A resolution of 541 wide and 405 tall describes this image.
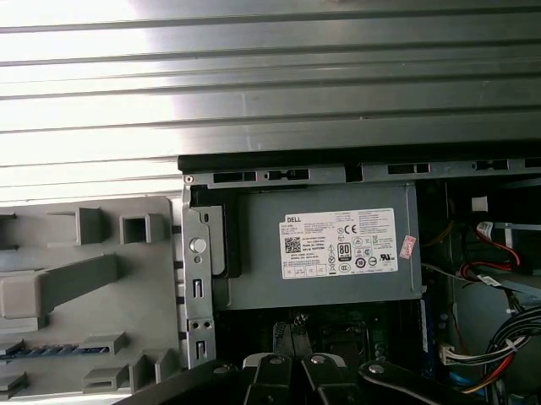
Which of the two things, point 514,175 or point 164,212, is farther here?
point 164,212

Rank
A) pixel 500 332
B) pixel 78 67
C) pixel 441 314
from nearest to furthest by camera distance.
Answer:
pixel 500 332
pixel 441 314
pixel 78 67

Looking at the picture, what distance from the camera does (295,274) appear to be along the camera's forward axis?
0.723ft

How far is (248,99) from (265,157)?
19.6 centimetres

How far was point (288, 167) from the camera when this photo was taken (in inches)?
8.33

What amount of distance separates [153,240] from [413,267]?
0.790 ft

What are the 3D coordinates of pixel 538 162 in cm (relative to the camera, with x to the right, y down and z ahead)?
(17.7, -2.9, 21.7)

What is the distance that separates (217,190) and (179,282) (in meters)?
0.200

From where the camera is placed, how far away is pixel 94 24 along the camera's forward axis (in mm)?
381

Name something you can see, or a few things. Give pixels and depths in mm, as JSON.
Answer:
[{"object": "tray", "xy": [85, 229], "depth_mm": 340}, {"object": "stick", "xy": [51, 348], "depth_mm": 355}]

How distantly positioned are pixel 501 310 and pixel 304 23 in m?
0.398

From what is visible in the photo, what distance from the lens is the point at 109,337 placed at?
0.358m

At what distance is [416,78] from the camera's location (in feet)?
1.262

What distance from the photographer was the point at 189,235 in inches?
8.13

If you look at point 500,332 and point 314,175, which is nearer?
point 314,175

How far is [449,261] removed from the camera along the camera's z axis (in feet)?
1.209

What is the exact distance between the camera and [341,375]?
0.324ft

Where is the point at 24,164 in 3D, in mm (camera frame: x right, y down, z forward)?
(-278, -48, 376)
